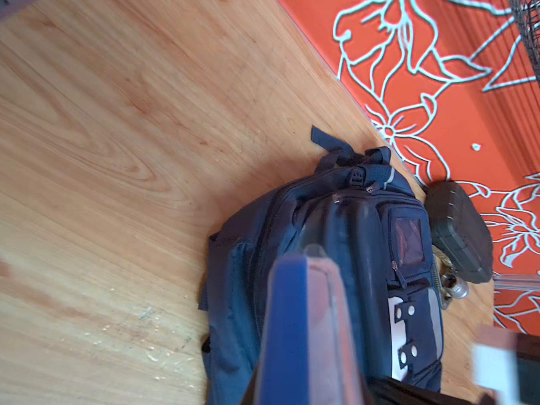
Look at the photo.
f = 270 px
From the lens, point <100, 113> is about 27.7 centimetres away.
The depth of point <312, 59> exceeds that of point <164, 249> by 16.5 centimetres.
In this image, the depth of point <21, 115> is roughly 24.7 centimetres.
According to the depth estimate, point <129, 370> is 26.1 centimetres from the camera.
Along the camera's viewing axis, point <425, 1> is 35.7 centimetres out.
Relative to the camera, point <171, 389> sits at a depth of 27.5 centimetres.
